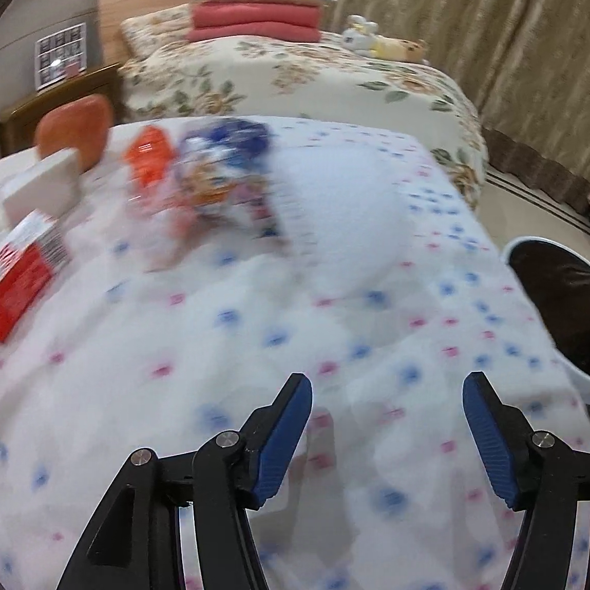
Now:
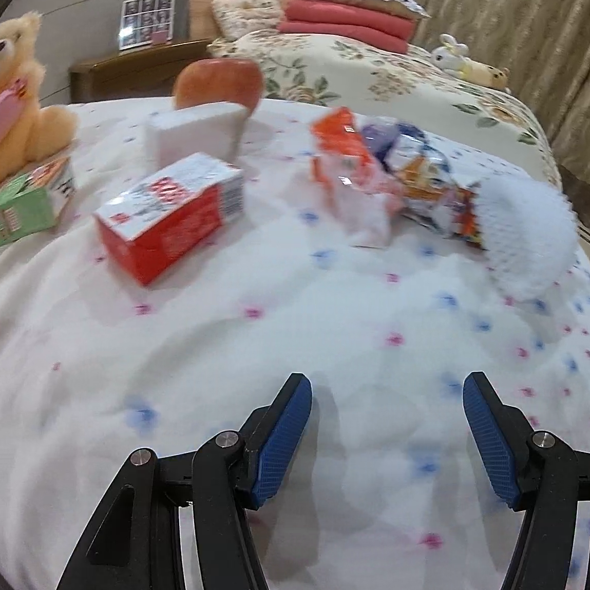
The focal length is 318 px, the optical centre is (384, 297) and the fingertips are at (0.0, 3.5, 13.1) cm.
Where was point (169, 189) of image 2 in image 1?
[8, 255]
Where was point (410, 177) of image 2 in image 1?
[193, 183]
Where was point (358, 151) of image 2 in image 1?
[145, 171]
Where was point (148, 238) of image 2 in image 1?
out of view
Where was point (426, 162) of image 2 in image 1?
[203, 163]
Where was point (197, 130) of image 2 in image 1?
[37, 187]
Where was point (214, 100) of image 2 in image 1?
[60, 148]
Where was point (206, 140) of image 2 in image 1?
[46, 193]
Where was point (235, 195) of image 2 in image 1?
[55, 245]
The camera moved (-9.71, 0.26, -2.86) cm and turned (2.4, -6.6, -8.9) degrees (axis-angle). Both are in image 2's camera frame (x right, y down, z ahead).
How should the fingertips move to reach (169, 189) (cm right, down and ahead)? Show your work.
In image 1: (8, 255)
Lens distortion: too large to triangulate
Depth ~ 13.7 cm
Right of the camera ~ -11.8 cm
Down from the camera ~ -5.9 cm
Offset = (right, down, depth) - fingertips = (-11.8, -5.9, 13.7) - (0.0, 3.5, 13.1) = (-11.8, -9.4, 0.6) cm
Between the fingers? no
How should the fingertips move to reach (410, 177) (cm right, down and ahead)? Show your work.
In image 1: (193, 183)
Lens distortion: too large to triangulate
Depth ~ 19.4 cm
Right of the camera ~ 1.7 cm
Down from the camera ~ -7.8 cm
Offset = (right, down, depth) - fingertips = (1.7, -7.8, 19.4) - (0.0, 3.5, 13.1) = (1.7, -11.3, 6.3) cm
Between the fingers? no
